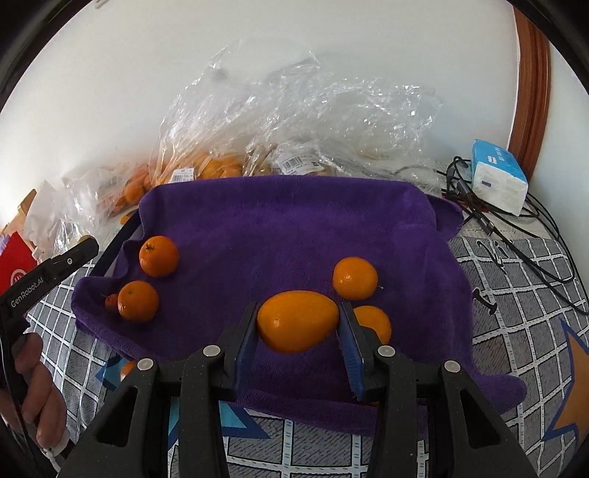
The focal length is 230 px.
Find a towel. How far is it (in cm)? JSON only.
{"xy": [250, 239], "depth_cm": 21.9}
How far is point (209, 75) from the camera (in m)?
0.199
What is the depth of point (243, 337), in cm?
8.5
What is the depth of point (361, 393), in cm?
6.4
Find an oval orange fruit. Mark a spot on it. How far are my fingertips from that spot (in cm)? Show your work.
Where the fingertips would meet: pixel (300, 313), depth ≈ 12.9 cm
Oval orange fruit: pixel (295, 321), depth ≈ 9.8 cm
Forward = object depth - fingertip depth = 9.8 - 12.9 = -3.1 cm
Right of the fingertips ≈ -0.3 cm
Down from the fingertips ≈ -0.5 cm
Distance = √(forward² + right² + down²) = √((-3.1)² + (-0.3)² + (-0.5)²) = 3.2 cm
